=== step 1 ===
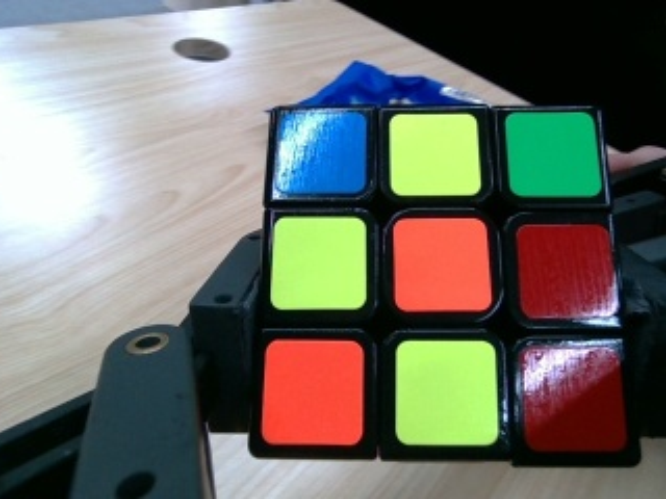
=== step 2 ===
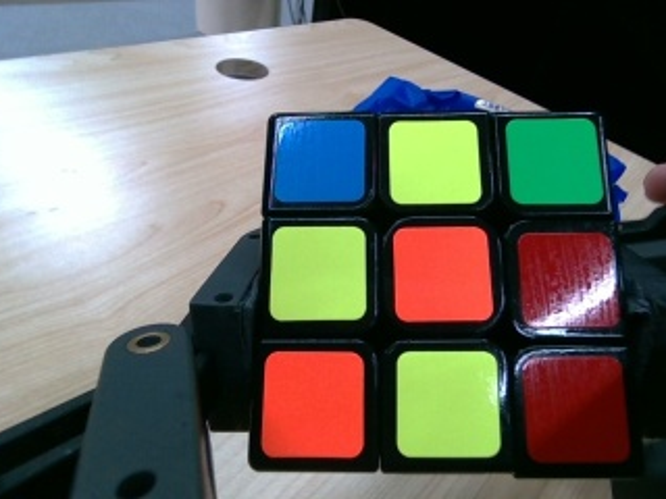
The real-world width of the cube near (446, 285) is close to 6.3 cm.
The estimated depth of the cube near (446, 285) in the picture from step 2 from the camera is 7.7 cm.
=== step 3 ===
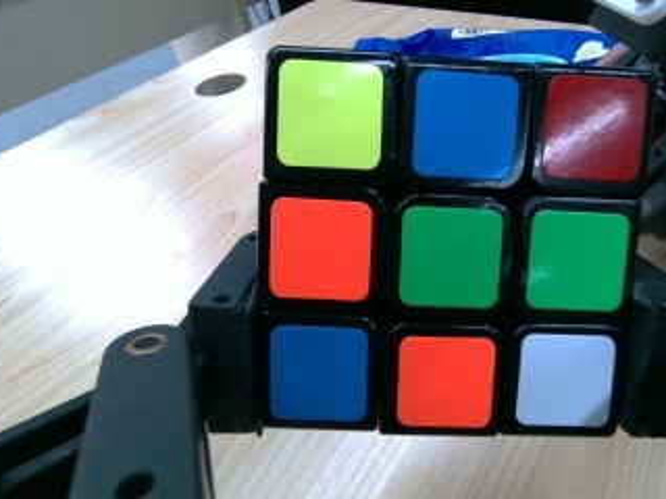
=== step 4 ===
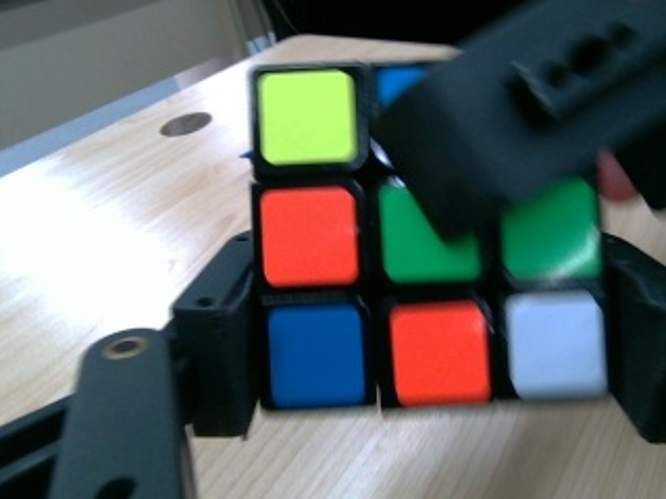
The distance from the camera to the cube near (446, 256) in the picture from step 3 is 7.6 cm.
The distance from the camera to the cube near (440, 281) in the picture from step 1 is 7.5 cm.
